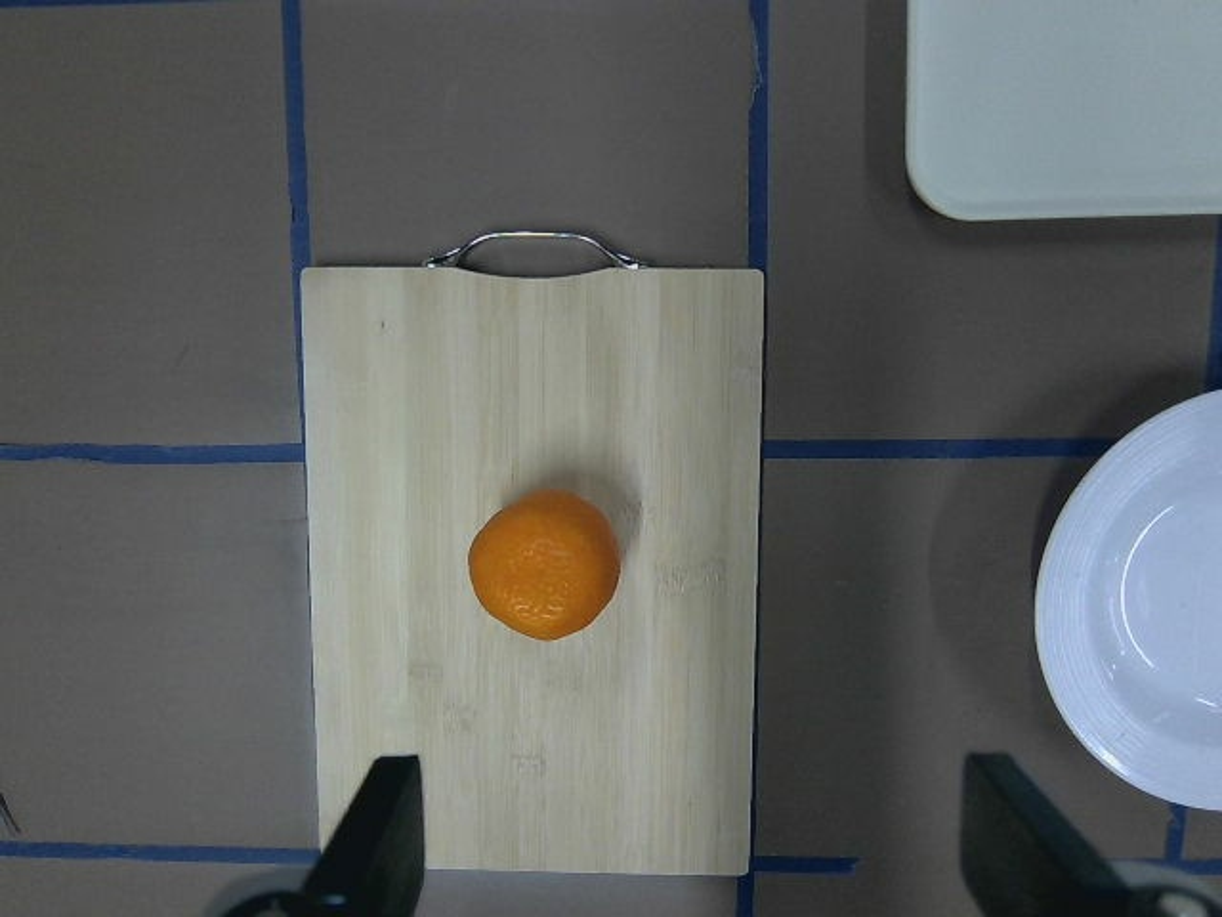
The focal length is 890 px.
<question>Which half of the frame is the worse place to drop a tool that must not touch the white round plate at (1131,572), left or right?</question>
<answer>right</answer>
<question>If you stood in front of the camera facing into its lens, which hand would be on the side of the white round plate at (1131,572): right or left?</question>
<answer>left</answer>
